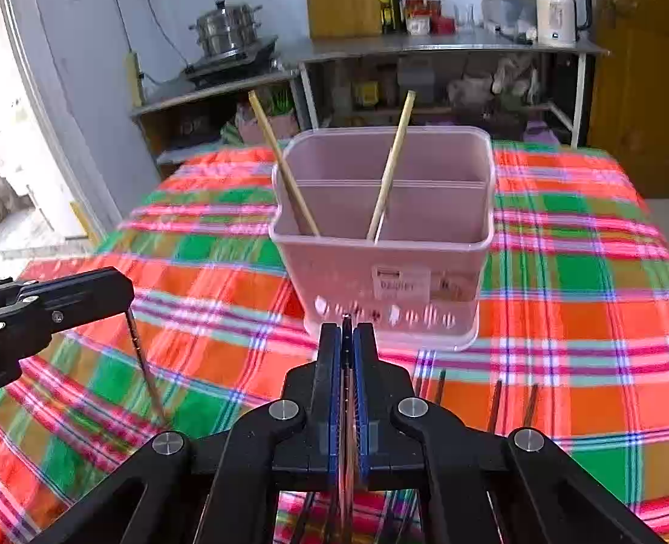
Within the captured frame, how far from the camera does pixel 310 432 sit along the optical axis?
0.076m

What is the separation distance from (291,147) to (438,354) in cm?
19.6

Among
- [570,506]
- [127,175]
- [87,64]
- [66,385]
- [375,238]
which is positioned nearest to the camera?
[570,506]

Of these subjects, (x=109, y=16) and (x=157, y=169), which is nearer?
(x=109, y=16)

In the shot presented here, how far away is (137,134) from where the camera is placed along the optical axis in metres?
1.310

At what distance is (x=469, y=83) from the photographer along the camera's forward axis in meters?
1.327

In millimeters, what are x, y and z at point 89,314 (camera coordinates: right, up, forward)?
(-103, -20, 132)

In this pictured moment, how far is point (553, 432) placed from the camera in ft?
0.680

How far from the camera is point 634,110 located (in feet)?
3.439

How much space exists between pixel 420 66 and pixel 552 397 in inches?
57.33

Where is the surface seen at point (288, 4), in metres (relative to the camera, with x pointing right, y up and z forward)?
(-0.209, 1.163, 1.318)

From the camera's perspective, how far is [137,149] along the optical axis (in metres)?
1.326

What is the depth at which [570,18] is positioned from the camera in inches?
32.24

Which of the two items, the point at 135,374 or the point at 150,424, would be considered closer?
the point at 150,424

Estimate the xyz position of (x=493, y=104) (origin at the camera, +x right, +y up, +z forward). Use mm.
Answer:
(644, 666, 1300)

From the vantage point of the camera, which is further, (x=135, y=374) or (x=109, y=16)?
(x=109, y=16)

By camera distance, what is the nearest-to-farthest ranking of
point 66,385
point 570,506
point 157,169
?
1. point 570,506
2. point 66,385
3. point 157,169

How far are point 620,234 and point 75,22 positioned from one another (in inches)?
62.74

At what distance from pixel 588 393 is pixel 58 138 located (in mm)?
1531

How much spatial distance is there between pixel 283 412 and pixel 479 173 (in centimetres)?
22.5

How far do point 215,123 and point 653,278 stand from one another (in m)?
1.571

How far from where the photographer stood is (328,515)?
0.204 metres

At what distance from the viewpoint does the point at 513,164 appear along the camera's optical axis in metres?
0.459
